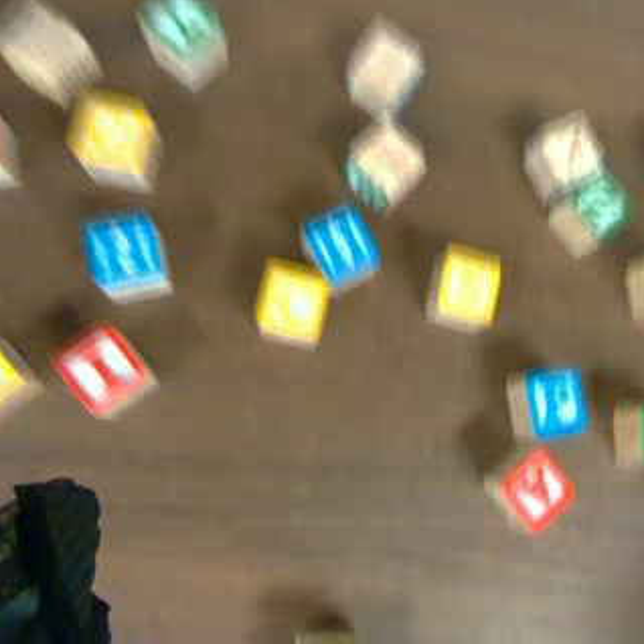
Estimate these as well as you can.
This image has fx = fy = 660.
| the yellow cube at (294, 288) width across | 1.3 inches |
